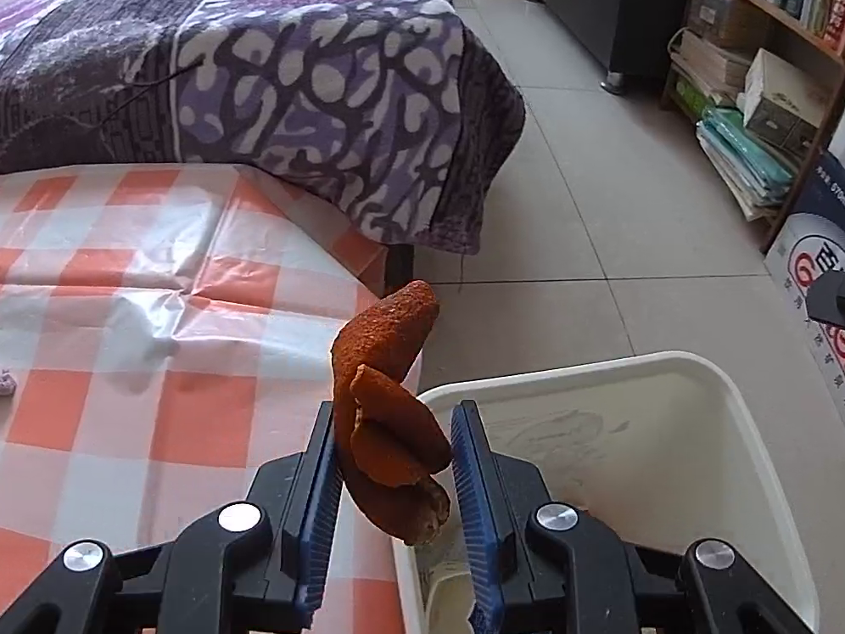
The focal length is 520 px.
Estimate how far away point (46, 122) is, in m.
0.441
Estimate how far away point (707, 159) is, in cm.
92.7
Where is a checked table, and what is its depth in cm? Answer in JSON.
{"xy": [86, 323], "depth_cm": 30.5}
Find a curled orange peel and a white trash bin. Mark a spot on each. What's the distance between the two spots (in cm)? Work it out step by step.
Curled orange peel: at (388, 408), depth: about 10.5 cm
White trash bin: at (739, 408), depth: about 26.8 cm
Difference across the image: about 21.8 cm
Depth difference = 26.8 - 10.5 = 16.3 cm
Total distance = sqrt(difference across the image^2 + depth difference^2) = sqrt(21.8^2 + 16.3^2) = 27.2 cm
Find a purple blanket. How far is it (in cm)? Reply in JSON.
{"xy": [153, 52], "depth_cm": 43.4}
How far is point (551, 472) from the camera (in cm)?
38.3
